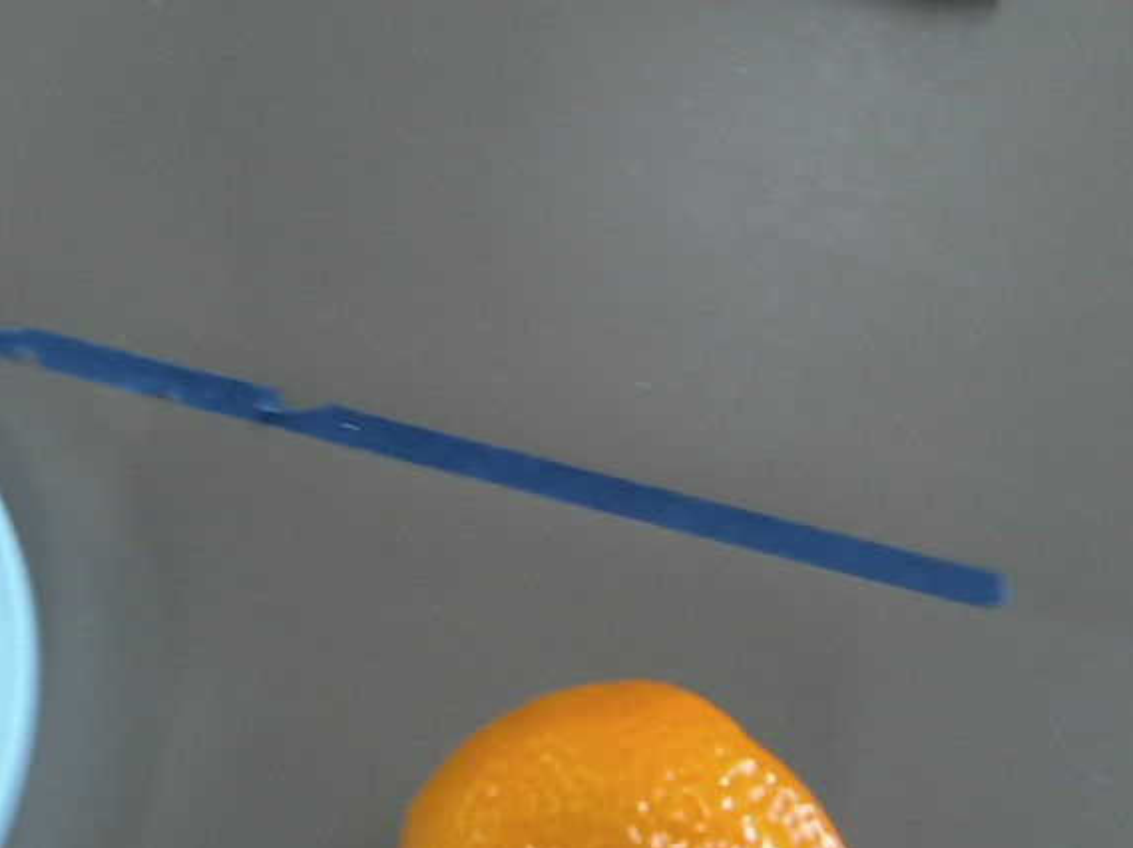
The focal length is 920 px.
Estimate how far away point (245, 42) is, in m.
0.255
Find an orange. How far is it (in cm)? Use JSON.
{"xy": [608, 821], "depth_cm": 13.9}
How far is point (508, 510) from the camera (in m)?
0.241
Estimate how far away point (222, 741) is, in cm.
22.9
